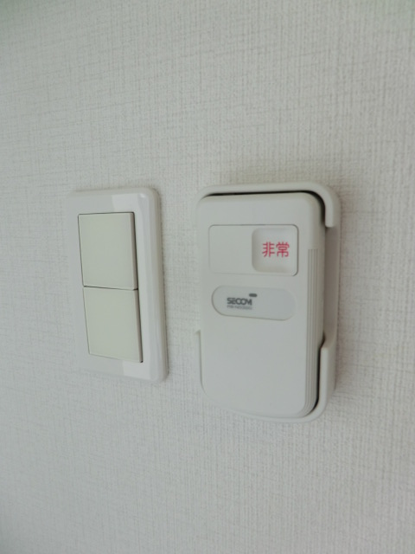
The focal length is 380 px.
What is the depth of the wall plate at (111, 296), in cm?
23.8
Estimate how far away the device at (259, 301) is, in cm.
19.3
